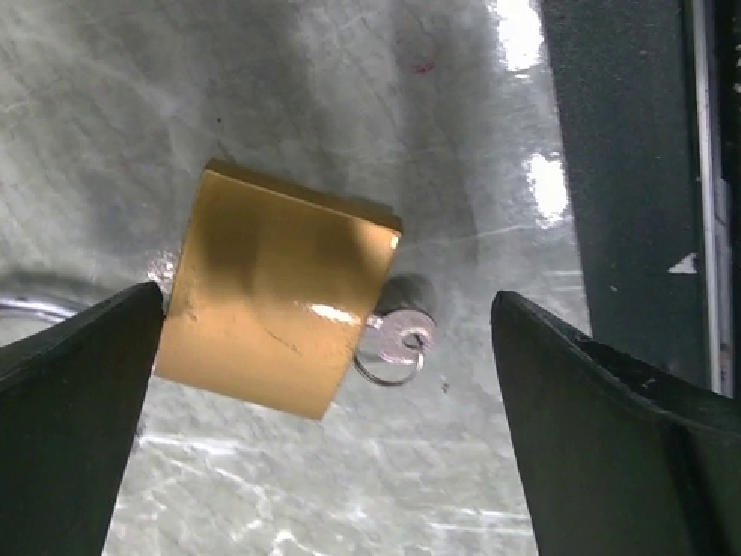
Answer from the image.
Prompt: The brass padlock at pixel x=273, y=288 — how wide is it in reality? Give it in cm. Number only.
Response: 5

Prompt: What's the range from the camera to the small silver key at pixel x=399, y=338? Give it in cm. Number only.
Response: 17

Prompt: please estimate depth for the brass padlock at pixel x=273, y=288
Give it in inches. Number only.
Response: 6

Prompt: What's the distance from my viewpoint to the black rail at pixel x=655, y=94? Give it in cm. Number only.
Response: 14

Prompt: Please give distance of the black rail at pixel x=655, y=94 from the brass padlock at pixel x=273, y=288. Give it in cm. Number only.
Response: 11

